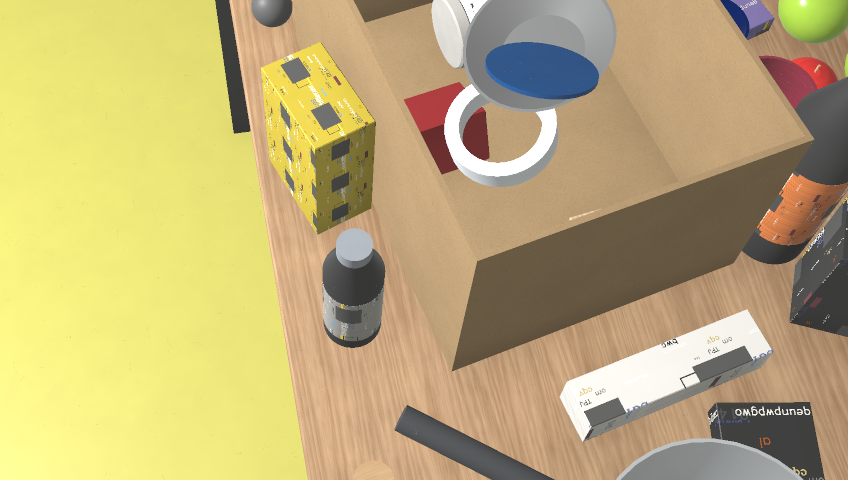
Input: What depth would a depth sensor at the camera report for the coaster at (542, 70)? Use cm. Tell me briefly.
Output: The depth is 101.5 cm.
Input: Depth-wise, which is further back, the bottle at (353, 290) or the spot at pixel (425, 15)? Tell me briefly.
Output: The spot at pixel (425, 15).
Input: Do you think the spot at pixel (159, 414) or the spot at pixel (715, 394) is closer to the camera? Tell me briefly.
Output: The spot at pixel (715, 394) is nearer the lens.
